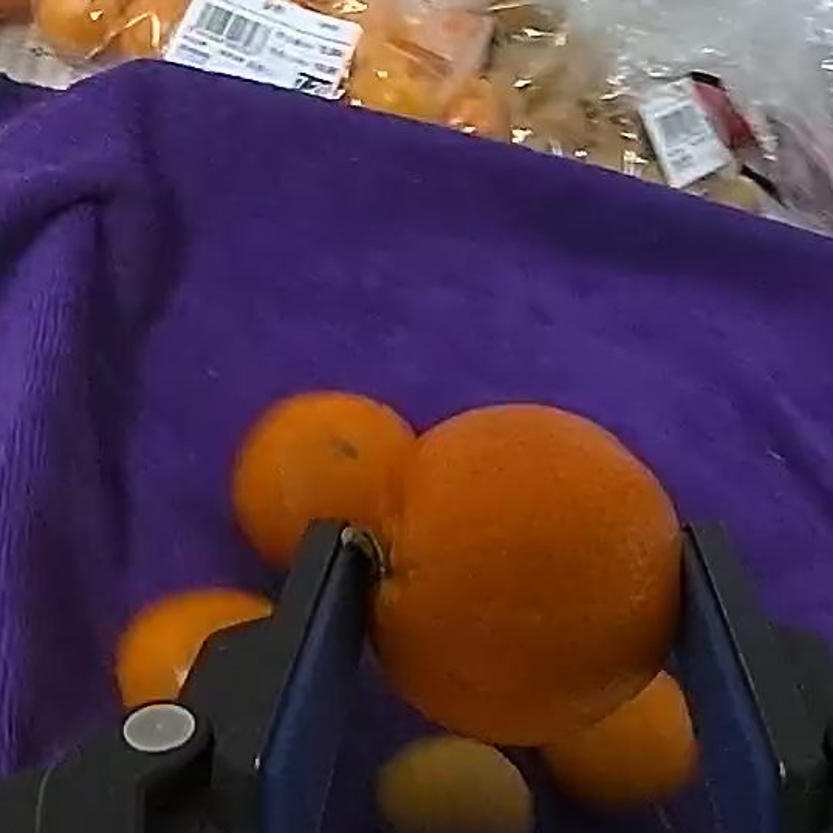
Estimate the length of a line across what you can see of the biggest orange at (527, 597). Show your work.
Physical size ≈ 4.2 cm
Edge pixels: (492, 742), (573, 416)
Size in pixels = √((573 − 492)² + (742 − 416)²) = 336 px
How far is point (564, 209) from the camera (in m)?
0.298
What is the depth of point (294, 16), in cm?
29.8
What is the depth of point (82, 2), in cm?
27.8
